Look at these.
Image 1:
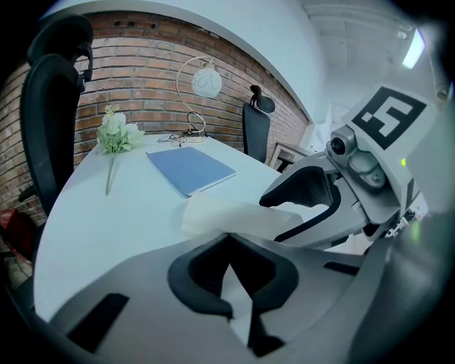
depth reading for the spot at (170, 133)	58 cm.
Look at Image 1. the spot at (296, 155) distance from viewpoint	133 cm.
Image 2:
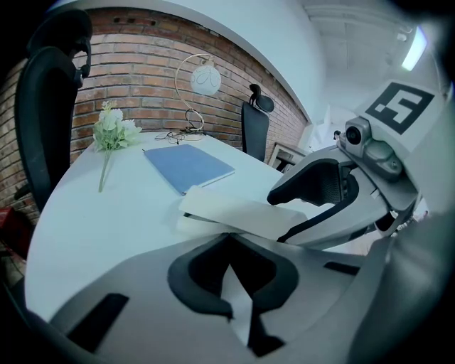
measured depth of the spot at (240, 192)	21 cm.
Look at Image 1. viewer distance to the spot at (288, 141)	180 cm.
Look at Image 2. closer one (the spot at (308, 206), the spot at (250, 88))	The spot at (308, 206).
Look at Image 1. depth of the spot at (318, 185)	11 cm.
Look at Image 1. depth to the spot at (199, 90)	35 cm.
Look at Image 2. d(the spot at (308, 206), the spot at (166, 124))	75 cm.
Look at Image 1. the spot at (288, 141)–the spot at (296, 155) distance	64 cm.
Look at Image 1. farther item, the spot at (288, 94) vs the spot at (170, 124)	The spot at (288, 94).
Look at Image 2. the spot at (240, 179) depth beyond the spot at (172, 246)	15 cm.
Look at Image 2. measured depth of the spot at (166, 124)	53 cm.
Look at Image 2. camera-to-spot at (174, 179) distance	18 cm.
